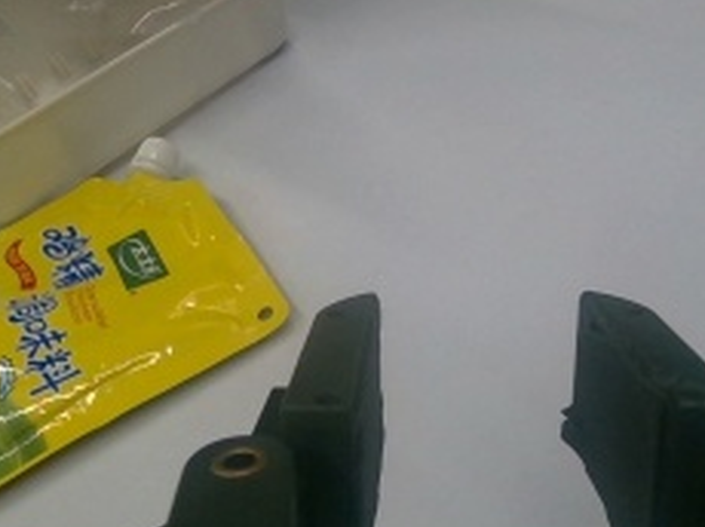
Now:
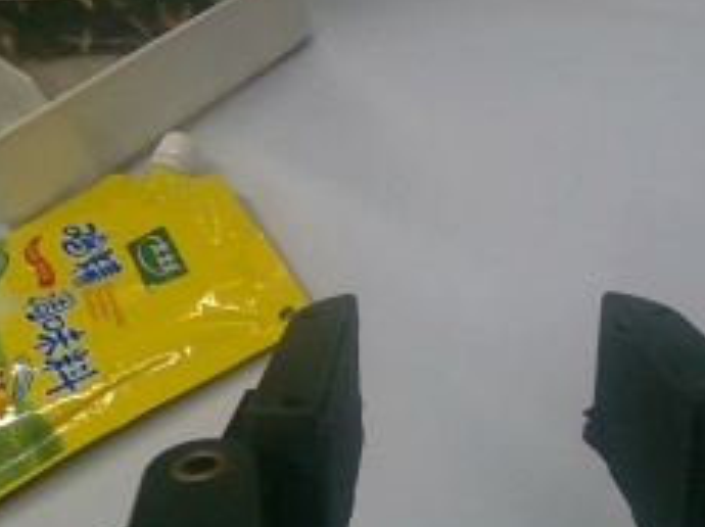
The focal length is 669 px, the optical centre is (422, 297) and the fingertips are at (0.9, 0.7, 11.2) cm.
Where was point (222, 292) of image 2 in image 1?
[202, 293]
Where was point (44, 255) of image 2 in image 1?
[25, 259]
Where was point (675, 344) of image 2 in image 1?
[646, 343]
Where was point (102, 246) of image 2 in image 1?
[83, 249]
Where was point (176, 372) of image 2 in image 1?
[157, 371]
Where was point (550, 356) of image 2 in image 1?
[527, 356]
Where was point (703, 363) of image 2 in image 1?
[671, 361]
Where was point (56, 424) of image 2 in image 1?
[39, 424]
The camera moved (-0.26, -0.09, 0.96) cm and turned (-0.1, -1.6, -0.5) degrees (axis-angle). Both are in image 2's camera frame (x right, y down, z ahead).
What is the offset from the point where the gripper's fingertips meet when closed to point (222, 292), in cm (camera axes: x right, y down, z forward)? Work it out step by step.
Match in image 1: (202, 293)
Lens distortion: small
With the camera's turn undone = (202, 293) rotated by (0.1, 1.6, 0.5) degrees = (223, 290)
Disparity in y = 290 - 292 = -2 px, too small to triangulate
Depth by eye ~ 27.4 cm
Right of the camera = (x - centre x) * depth / focal length = (222 - 422) * 27.4 / 669 = -8.2 cm
Down from the camera = (y - centre y) * depth / focal length = (292 - 297) * 27.4 / 669 = -0.2 cm
Offset = (right, down, depth) - fingertips = (-8.2, -0.2, 27.4) - (0.9, 0.7, 11.2) = (-9.1, -0.9, 16.2) cm
Would closing now pinch that exact spot? no
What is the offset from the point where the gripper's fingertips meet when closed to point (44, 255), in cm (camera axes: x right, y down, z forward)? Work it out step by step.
Match in image 1: (25, 259)
Lens distortion: small
With the camera's turn undone = (25, 259) rotated by (0.1, 1.6, 0.5) degrees = (50, 255)
Disparity in x = 50 - 44 = 6 px, too small to triangulate
Depth by eye ~ 29.9 cm
Right of the camera = (x - centre x) * depth / focal length = (44 - 422) * 29.9 / 669 = -16.9 cm
Down from the camera = (y - centre y) * depth / focal length = (255 - 297) * 29.9 / 669 = -1.9 cm
Offset = (right, down, depth) - fingertips = (-16.9, -1.9, 29.9) - (0.9, 0.7, 11.2) = (-17.8, -2.6, 18.7) cm
Would closing now pinch that exact spot? no
